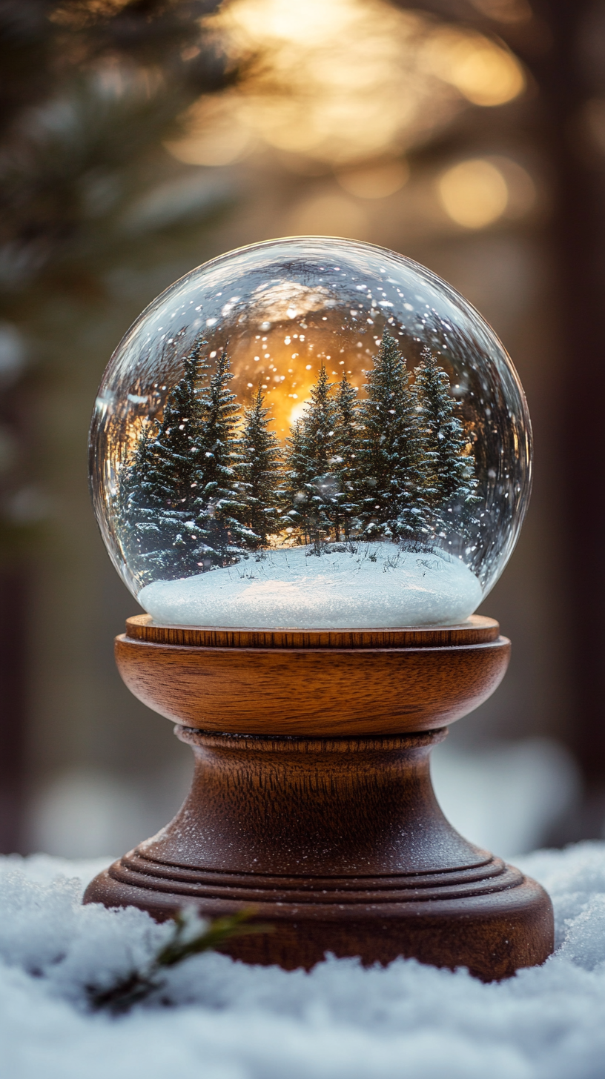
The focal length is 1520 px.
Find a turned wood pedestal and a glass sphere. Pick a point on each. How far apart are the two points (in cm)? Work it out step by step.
Turned wood pedestal: at (328, 797), depth: about 34.1 cm
Glass sphere: at (310, 444), depth: about 33.7 cm
Difference in the image plane: about 7.9 cm
Depth difference = 34.1 - 33.7 = 0.4 cm
Distance = sqrt(difference in the image plane^2 + depth difference^2) = sqrt(7.9^2 + 0.4^2) = 7.9 cm
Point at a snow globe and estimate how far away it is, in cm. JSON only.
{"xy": [318, 598], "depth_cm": 34.2}
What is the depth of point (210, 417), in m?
0.34
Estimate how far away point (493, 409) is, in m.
0.36
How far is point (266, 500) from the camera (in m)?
0.34
